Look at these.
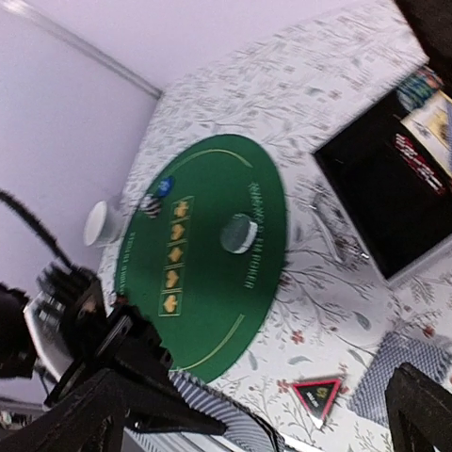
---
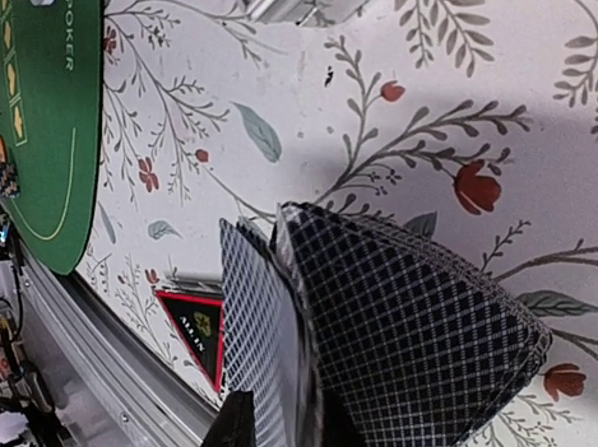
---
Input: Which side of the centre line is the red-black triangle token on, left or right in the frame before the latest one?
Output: Right.
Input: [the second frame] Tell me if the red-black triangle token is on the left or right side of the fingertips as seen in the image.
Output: Left.
